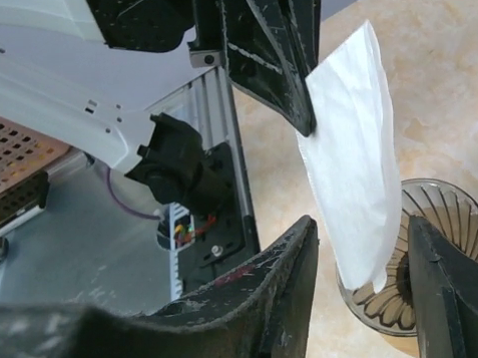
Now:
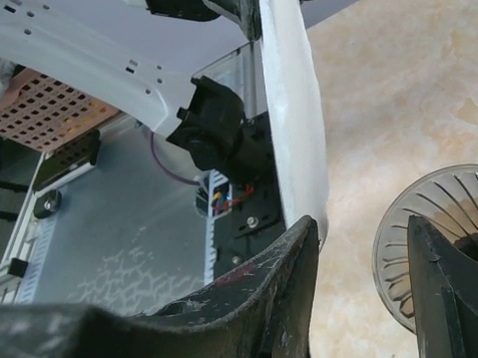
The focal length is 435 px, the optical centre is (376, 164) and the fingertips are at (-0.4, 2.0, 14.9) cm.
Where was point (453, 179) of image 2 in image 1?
[402, 192]
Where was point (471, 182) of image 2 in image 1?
[418, 194]
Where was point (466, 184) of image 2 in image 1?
[414, 196]
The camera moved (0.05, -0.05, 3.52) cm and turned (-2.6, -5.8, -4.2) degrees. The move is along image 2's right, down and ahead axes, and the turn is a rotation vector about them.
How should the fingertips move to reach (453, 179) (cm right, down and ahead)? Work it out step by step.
Same point in image 1: (402, 192)
Lens distortion: small
Corrected for the turn = (402, 192) rotated by (2.6, 5.8, 4.2) degrees = (445, 176)
Parallax in x = 445 − 453 = -8 px, too small to triangulate
Depth by eye ≈ 28.5 cm
Right of the camera = (x − centre x) × depth / focal length = (453 − 376) × 28.5 / 435 = 5.0 cm
Down from the camera = (y − centre y) × depth / focal length = (179 − 164) × 28.5 / 435 = 1.0 cm
Offset = (right, down, depth) − fingertips = (5.0, 1.0, 28.5) − (-0.4, 2.0, 14.9) = (5.4, -1.0, 13.6) cm
Would the fingertips close on that exact spot? no
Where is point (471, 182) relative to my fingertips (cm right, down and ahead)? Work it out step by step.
Same point in image 1: (418, 194)
Lens distortion: small
Corrected for the turn = (418, 194) rotated by (2.6, 5.8, 4.2) degrees = (461, 179)
Parallax in x = 461 − 471 = -10 px
Pixels from centre = 461 − 376 = 85 px
Depth = (focal length × move right − pixels from centre × move ahead) / parallax = (435 × 0.05 − 85 × 3.52) / (-10) = (21.75 − 299.2) / (-10) = -277.45 / (-10) = 27.7 cm
Right of the camera = (x − centre x) × depth / focal length = (471 − 376) × 27.7 / 435 = 6.0 cm
Down from the camera = (y − centre y) × depth / focal length = (182 − 164) × 27.7 / 435 = 1.1 cm
Offset = (right, down, depth) − fingertips = (6.0, 1.1, 27.7) − (-0.4, 2.0, 14.9) = (6.4, -0.9, 12.8) cm
Would the fingertips close on that exact spot? no
